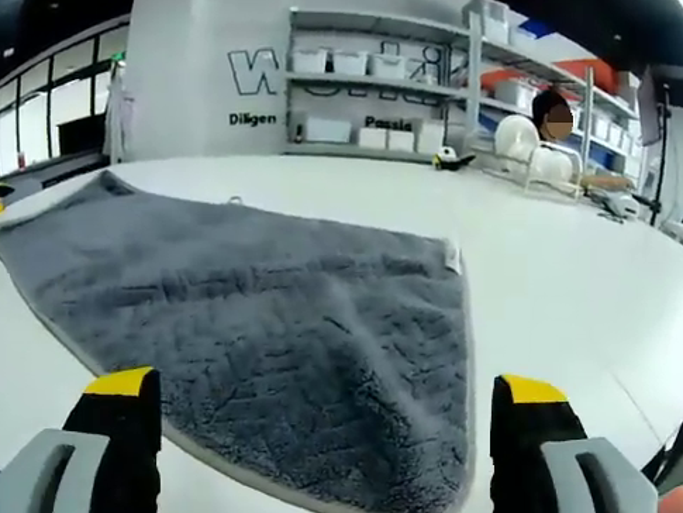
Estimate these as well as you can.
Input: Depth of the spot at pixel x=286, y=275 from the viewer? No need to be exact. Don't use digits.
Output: Ten inches.
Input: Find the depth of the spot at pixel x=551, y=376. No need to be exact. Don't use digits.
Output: Six inches.
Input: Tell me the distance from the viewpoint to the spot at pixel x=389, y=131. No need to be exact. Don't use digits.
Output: Ninety-four inches.
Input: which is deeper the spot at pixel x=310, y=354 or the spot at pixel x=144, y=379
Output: The spot at pixel x=310, y=354.
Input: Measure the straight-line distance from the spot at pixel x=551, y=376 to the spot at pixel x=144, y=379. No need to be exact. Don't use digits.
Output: Nine inches.
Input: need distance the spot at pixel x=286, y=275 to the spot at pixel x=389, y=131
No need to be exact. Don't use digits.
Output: Ninety-six inches.
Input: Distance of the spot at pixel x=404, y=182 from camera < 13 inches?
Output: Nope.
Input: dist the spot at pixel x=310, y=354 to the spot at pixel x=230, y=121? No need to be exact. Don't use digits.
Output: One hundred fifteen inches.
